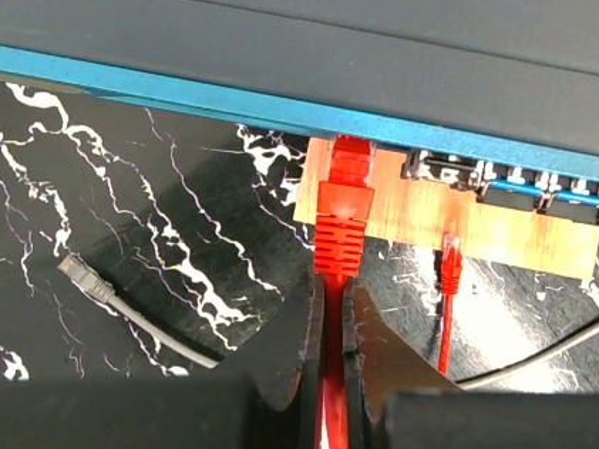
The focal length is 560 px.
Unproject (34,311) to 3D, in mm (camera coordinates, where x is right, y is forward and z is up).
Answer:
(-197, 430, -65)

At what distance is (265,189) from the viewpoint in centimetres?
41.8

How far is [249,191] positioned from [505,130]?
0.322 m

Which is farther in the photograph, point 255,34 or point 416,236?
point 416,236

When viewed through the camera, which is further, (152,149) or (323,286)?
(152,149)

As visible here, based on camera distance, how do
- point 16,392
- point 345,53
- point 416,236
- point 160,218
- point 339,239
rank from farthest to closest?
point 160,218
point 416,236
point 339,239
point 345,53
point 16,392

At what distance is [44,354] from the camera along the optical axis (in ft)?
1.410

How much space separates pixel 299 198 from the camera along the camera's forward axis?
1.329 feet

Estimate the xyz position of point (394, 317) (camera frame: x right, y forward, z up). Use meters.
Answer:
(0.071, 0.410, -0.069)

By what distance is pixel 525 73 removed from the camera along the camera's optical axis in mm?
105

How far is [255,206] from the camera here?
418 mm

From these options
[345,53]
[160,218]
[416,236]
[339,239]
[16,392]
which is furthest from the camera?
[160,218]

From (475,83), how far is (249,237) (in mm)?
322

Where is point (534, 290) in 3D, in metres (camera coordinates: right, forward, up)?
(0.176, 0.402, -0.050)

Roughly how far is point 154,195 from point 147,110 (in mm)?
65

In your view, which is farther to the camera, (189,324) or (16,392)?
(189,324)

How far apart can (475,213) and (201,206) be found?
0.203m

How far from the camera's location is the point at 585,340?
0.399m

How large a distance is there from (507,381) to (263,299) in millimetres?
192

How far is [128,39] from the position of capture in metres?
0.114

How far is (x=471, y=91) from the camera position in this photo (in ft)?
0.350

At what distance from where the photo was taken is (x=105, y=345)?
0.426 m

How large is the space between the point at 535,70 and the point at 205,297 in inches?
13.67
